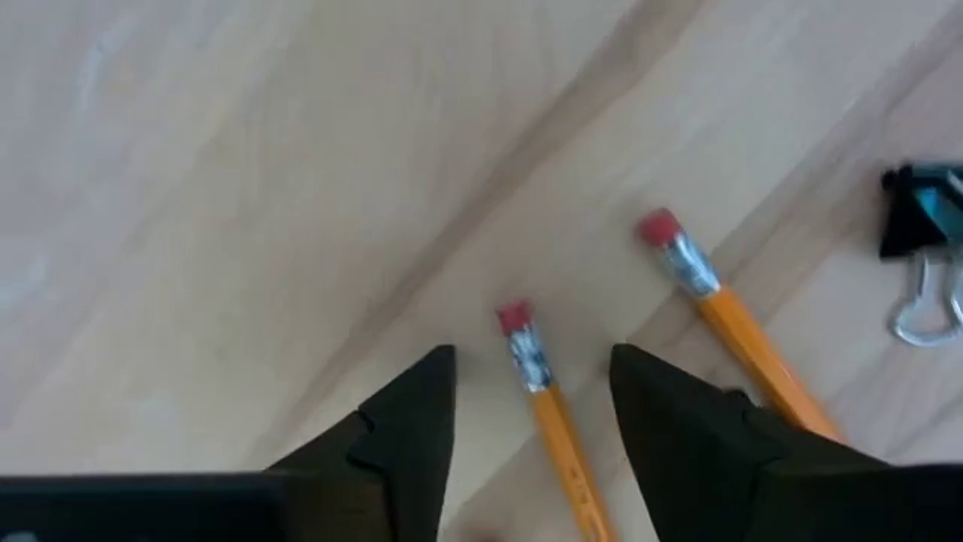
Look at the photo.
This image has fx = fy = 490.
> Which way should I jog the tool to line it up with the black binder clip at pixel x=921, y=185, left or right?
Right.
> So is the orange pencil at pixel x=738, y=328 left of the fingers, or right of them?
Right.
> In the gripper's own coordinates, how far up or down is the black binder clip from its approach axis?
3.9 cm up.
> Compute the distance along the gripper's forward axis from the finger tips to the black binder clip.
0.7 cm.
